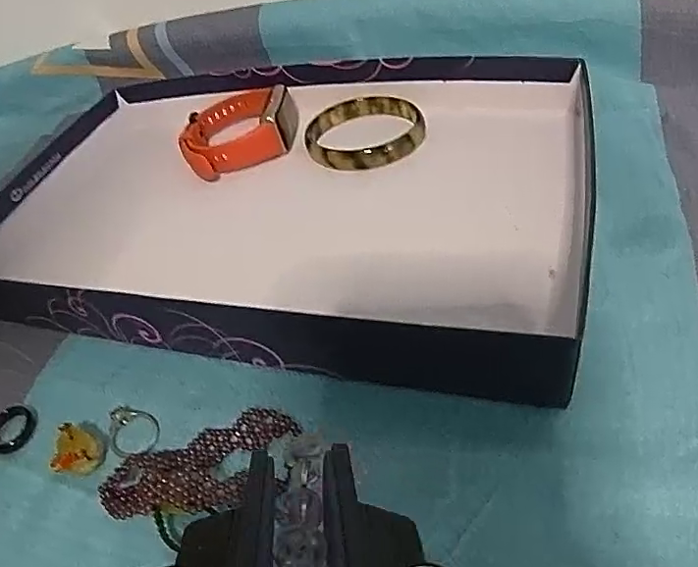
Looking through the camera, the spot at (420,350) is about 6.8 in away.
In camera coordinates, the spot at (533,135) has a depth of 11.1 in.
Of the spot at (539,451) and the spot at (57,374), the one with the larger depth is the spot at (57,374).
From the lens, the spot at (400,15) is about 14.3 in away.
